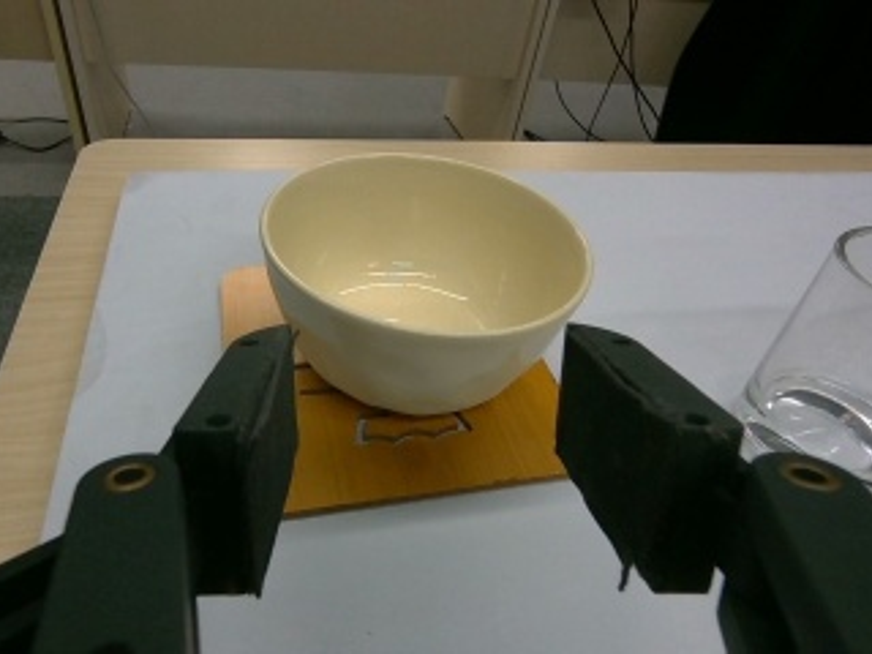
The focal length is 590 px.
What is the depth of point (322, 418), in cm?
22.9
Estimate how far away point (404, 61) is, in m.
1.588
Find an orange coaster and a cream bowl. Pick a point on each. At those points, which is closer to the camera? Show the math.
Orange coaster: pixel (418, 450), depth ≈ 22.1 cm
Cream bowl: pixel (423, 279), depth ≈ 27.7 cm
Compare the depths: 22.1 < 27.7
Answer: orange coaster
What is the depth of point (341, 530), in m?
0.198
